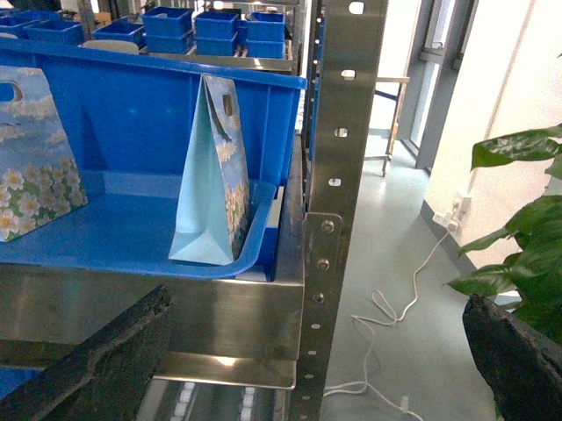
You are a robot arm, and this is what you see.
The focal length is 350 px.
- For this image, determine the depth of the bag near (212,175). In inches, please. Format: JSON
- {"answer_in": 11.1}
- What distance is there between pixel (307,341) and the bag near (212,175) in inches? Format: JSON
- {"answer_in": 10.5}
- How much is the distance from the leafy plant near (518,220) to pixel (517,322) in inches? Format: JSON
- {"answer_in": 38.1}
- Of pixel (481,331) and the leafy plant near (518,220), which lies nearer to the camera? Format: JSON
- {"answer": "pixel (481,331)"}
- What's the 3D distance pixel (311,247) to pixel (56,103) in inches? Format: JSON
- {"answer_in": 14.8}
